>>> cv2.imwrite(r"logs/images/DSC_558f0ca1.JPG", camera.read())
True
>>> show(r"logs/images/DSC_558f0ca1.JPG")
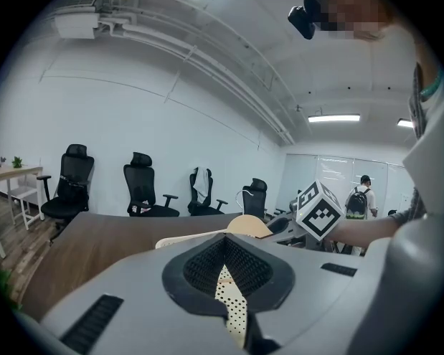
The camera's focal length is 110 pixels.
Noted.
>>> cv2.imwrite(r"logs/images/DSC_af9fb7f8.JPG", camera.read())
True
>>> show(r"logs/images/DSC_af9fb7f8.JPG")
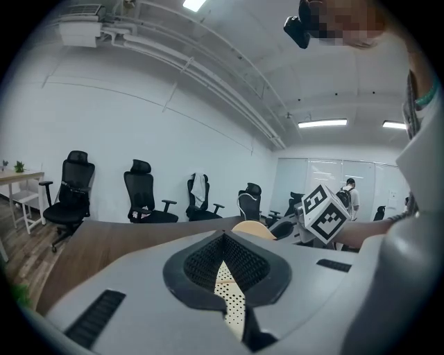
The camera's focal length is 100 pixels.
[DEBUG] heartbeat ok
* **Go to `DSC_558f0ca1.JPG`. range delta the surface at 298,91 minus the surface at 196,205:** 0.5 metres
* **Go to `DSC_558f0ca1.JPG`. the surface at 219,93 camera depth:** 2.0 metres
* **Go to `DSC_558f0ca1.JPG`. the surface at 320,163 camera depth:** 2.6 metres
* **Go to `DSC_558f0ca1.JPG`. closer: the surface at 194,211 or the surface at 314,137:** The surface at 194,211
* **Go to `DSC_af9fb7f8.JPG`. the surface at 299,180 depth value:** 3.0 metres
